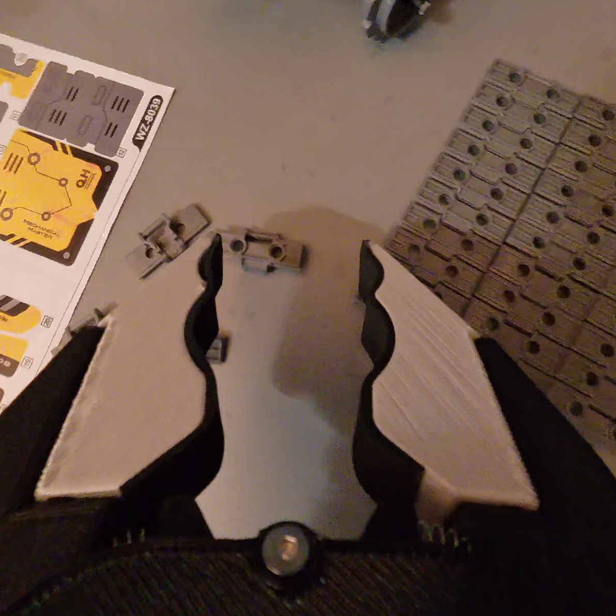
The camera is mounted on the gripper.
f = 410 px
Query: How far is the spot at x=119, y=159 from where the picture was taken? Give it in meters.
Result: Roughly 0.181 m
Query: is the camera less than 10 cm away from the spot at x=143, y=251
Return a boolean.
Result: False
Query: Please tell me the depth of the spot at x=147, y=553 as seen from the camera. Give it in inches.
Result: Roughly 2.1 in
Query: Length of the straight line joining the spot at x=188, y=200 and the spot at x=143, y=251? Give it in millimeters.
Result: Roughly 29 mm
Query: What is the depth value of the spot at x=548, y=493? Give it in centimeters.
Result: Roughly 6.6 cm
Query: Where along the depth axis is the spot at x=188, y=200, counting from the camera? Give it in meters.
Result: Roughly 0.177 m
